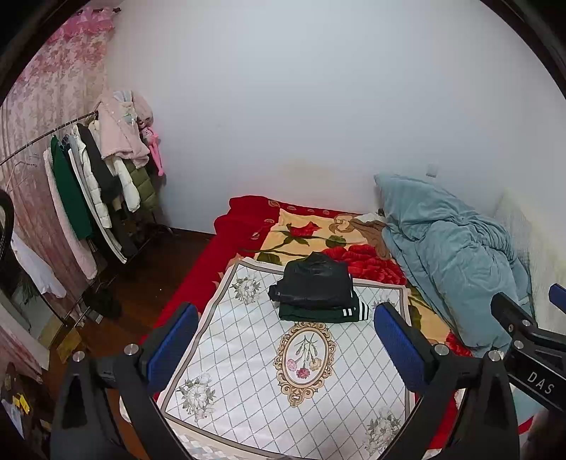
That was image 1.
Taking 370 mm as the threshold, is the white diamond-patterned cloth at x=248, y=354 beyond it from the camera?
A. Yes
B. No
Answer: A
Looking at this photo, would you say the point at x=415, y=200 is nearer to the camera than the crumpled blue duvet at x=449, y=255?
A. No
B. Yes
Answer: A
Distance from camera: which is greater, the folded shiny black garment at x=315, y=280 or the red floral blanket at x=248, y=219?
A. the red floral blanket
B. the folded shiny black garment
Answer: A
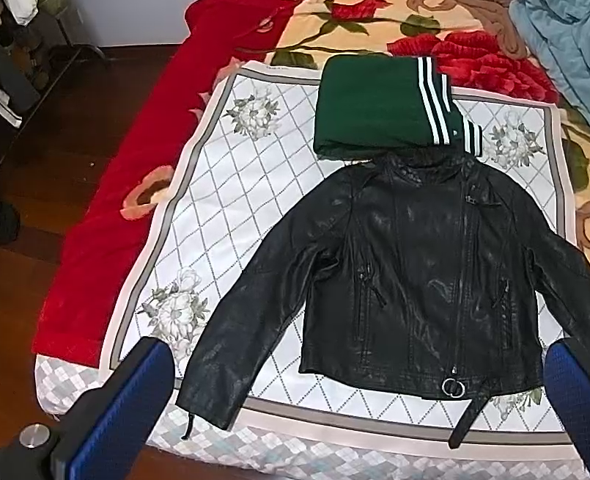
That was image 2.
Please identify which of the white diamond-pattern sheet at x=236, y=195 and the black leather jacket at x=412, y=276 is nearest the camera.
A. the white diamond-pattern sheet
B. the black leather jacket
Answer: B
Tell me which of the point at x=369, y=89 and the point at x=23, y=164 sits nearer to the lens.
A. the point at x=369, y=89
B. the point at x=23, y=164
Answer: A
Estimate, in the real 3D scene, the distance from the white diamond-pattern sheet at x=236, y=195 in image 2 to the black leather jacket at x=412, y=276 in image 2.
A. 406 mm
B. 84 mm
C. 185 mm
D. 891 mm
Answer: A
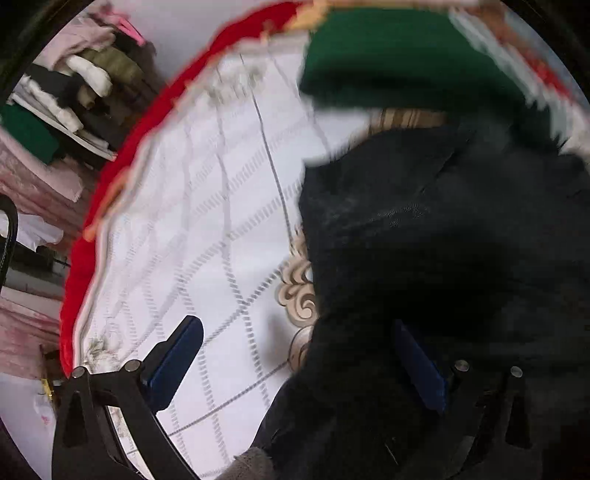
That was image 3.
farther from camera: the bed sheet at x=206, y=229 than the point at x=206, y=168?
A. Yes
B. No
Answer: B
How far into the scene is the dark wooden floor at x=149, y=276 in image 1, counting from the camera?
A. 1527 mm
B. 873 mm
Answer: A
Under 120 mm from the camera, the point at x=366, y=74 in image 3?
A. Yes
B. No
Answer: B
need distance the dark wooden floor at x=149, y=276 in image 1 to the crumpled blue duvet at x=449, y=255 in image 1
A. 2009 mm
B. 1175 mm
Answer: A
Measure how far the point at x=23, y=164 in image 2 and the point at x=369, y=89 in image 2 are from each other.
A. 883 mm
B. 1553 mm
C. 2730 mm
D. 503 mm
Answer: B
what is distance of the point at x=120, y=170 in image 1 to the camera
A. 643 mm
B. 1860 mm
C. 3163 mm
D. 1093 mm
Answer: D
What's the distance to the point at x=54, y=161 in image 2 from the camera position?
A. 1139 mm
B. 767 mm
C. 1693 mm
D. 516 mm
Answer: C
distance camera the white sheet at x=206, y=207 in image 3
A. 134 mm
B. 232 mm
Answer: B
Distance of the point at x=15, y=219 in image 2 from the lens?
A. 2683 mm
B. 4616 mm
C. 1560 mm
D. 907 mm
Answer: C
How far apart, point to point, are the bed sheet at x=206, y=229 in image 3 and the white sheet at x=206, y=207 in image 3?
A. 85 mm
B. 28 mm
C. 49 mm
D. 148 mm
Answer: B
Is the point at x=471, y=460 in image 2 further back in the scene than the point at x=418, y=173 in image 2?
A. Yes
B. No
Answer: B
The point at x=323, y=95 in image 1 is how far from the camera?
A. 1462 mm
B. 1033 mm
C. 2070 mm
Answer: B
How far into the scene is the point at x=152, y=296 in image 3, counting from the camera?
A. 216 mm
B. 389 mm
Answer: A
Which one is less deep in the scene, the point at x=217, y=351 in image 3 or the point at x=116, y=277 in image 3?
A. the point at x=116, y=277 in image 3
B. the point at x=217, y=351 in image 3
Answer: B
